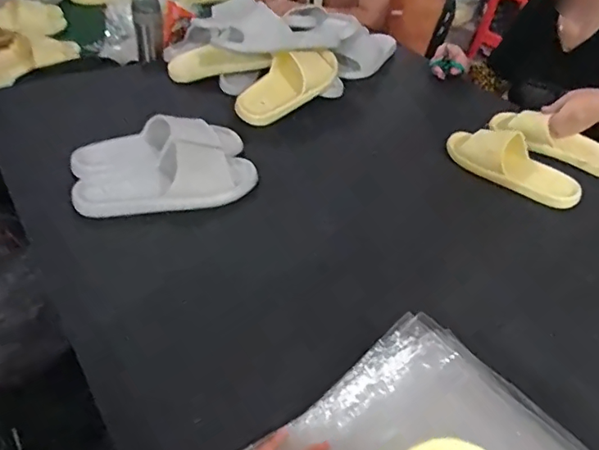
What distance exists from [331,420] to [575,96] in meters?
0.791

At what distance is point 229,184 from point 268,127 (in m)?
0.250

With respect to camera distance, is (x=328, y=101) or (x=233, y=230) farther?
(x=328, y=101)

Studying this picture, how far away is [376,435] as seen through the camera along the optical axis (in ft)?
1.591

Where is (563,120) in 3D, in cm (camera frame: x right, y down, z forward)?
(50.7, -20.0, 94.5)

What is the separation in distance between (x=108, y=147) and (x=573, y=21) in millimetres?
1068

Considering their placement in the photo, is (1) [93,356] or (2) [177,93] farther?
(2) [177,93]

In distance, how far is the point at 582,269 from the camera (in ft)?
2.519

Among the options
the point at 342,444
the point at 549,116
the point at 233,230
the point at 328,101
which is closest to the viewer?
the point at 342,444

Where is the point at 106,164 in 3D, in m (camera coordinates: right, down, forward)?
(-0.303, -0.095, 0.807)

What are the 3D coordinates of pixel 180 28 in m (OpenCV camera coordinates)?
(-0.295, -0.491, 1.271)

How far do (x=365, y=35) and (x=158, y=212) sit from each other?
717 mm

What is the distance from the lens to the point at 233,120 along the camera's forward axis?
101.2 centimetres

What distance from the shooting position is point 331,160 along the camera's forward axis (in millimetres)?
909

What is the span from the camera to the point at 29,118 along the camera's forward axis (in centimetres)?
111.3

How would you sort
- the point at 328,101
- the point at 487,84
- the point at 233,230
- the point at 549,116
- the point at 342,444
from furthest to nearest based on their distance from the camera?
1. the point at 487,84
2. the point at 328,101
3. the point at 549,116
4. the point at 233,230
5. the point at 342,444

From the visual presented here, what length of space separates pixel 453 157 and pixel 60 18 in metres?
1.311

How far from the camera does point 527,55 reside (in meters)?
1.330

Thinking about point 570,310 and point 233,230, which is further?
point 233,230

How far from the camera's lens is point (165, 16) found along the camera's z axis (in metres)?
1.245

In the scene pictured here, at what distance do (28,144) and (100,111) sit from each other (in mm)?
166

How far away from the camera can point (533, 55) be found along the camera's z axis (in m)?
1.303

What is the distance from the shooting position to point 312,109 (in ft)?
3.495
